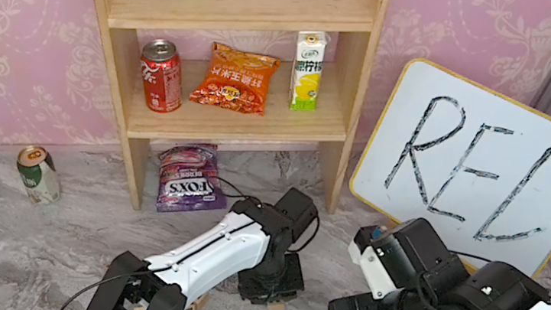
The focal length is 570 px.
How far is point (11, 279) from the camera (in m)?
1.032
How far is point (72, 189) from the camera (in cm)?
116.1
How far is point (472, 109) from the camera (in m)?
0.918
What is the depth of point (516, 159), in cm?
88.3
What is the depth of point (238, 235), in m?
0.702
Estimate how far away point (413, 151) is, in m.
0.995
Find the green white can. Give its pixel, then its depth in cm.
(38, 172), 106.3 cm
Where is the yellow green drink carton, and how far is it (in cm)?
(311, 48), 89.6 cm
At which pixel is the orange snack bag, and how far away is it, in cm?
(238, 79), 98.6 cm
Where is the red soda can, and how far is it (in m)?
(161, 63), 0.911 m
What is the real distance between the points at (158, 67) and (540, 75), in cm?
76.6
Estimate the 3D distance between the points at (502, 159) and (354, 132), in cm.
23.4
